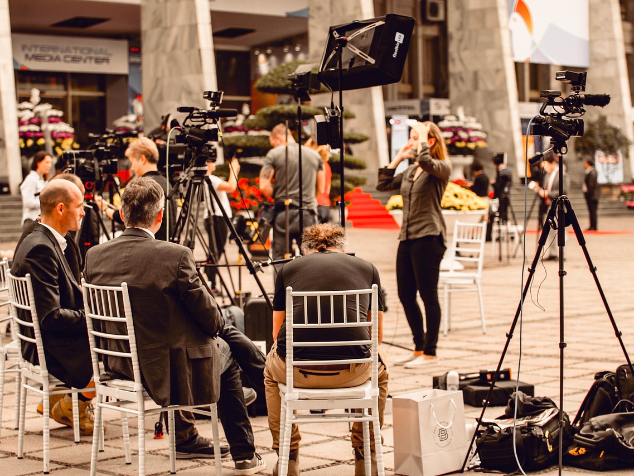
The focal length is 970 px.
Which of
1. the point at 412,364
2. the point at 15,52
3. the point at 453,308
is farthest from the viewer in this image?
the point at 15,52

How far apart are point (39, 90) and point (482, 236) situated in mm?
22191

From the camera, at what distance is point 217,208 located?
37.8 ft

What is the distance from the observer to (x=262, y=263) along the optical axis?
6.09 meters

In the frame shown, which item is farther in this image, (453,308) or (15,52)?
(15,52)

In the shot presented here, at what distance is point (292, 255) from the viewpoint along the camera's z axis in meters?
8.39

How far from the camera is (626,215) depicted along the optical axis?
93.7 ft

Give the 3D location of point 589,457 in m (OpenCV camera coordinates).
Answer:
(1.24, 1.00, 4.39)

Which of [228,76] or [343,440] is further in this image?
[228,76]

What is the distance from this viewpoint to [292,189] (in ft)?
30.1

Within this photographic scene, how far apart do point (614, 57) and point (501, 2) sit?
19.4 feet

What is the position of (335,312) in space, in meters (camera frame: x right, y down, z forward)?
(0.08, 0.31, 4.09)

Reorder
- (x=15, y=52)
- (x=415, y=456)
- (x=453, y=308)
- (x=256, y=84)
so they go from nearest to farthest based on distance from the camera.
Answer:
(x=415, y=456), (x=453, y=308), (x=256, y=84), (x=15, y=52)

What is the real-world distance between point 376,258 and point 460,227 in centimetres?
423

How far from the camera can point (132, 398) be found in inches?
162

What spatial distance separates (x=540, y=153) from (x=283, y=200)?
15.7 feet

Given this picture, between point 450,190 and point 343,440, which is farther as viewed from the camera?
point 450,190

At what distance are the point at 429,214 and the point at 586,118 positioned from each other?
2622 cm

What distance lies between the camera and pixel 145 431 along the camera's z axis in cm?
530

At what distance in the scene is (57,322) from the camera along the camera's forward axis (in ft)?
14.9

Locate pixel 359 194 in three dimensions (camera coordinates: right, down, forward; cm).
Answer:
(102, -104, 2322)

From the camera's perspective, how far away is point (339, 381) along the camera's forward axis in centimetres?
409

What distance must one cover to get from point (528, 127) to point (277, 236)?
4.89 meters
